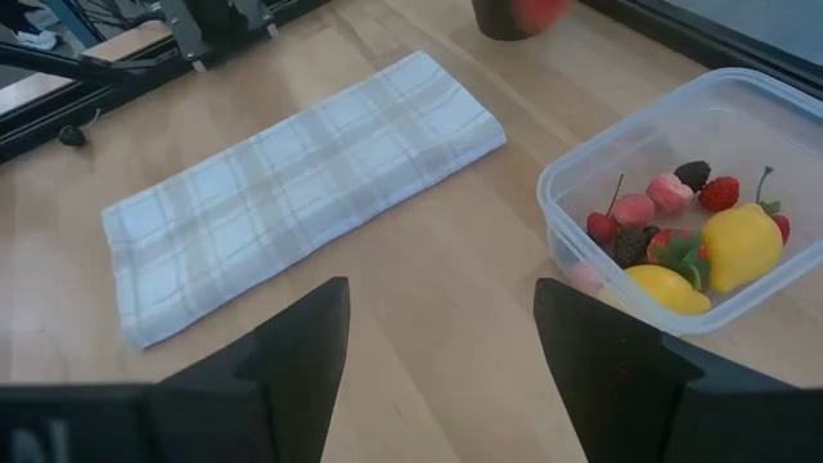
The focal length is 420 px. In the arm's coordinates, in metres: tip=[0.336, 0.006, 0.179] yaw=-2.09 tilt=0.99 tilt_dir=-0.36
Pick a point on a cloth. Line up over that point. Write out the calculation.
Cloth: at (207, 233)
Spot straight below the gripper: (496, 429)
Gap right in the image ≈ -0.236 m
Gap up in the image ≈ 0.162 m
Image right, in the arm's axes = (cos(yaw), sin(yaw)) = (cos(-2.09), sin(-2.09)) = (-0.496, -0.868)
Image up, in the arm's axes = (-sin(yaw), cos(yaw)) = (0.868, -0.496)
Move = gap right × image right + gap up × image up = -0.236 × (-0.496, -0.868) + 0.162 × (0.868, -0.496) = (0.258, 0.124) m
New position = tip + move = (0.336, 0.006) + (0.258, 0.124) = (0.594, 0.130) m
Distance to move = √(0.258² + 0.124²) = 0.286 m
Lined up to begin with (within 0.02 m)? 0.286 ≥ 0.02, so no
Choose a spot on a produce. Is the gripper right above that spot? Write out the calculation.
Produce: at (633, 211)
Spot straight below the gripper: (496, 429)
Gap right in the image ≈ 0.116 m
Gap up in the image ≈ 0.139 m
Image right, in the arm's axes = (cos(yaw), sin(yaw)) = (cos(-2.09), sin(-2.09)) = (-0.496, -0.868)
Image up, in the arm's axes = (-sin(yaw), cos(yaw)) = (0.868, -0.496)
Move = gap right × image right + gap up × image up = 0.116 × (-0.496, -0.868) + 0.139 × (0.868, -0.496) = (0.063, -0.170) m
New position = tip + move = (0.336, 0.006) + (0.063, -0.170) = (0.399, -0.164) m
Distance to move = √(0.063² + (-0.170)²) = 0.181 m
Lined up (within 0.02 m)? 0.181 ≥ 0.02, so no
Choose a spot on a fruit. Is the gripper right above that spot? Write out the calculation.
Fruit: at (718, 197)
Spot straight below the gripper: (496, 429)
Gap right in the image ≈ 0.176 m
Gap up in the image ≈ 0.145 m
Image right, in the arm's axes = (cos(yaw), sin(yaw)) = (cos(-2.09), sin(-2.09)) = (-0.496, -0.868)
Image up, in the arm's axes = (-sin(yaw), cos(yaw)) = (0.868, -0.496)
Move = gap right × image right + gap up × image up = 0.176 × (-0.496, -0.868) + 0.145 × (0.868, -0.496) = (0.039, -0.225) m
New position = tip + move = (0.336, 0.006) + (0.039, -0.225) = (0.375, -0.219) m
Distance to move = √(0.039² + (-0.225)²) = 0.228 m
Lined up (within 0.02 m)? 0.228 ≥ 0.02, so no
